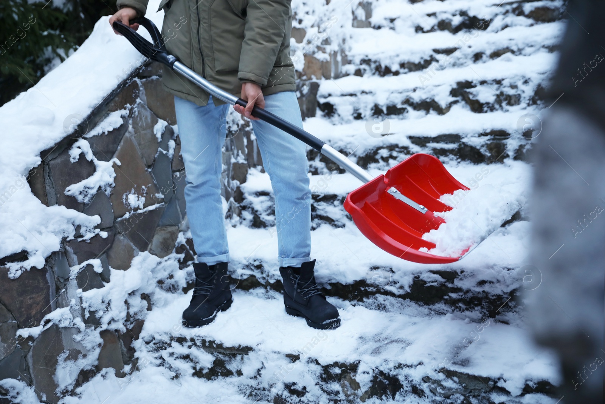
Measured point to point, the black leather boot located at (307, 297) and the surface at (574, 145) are 1.22 metres apart.
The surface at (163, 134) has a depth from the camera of 2.30 metres.
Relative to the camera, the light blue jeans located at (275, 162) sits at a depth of 2.04 metres.
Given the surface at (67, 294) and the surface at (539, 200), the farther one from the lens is the surface at (67, 294).
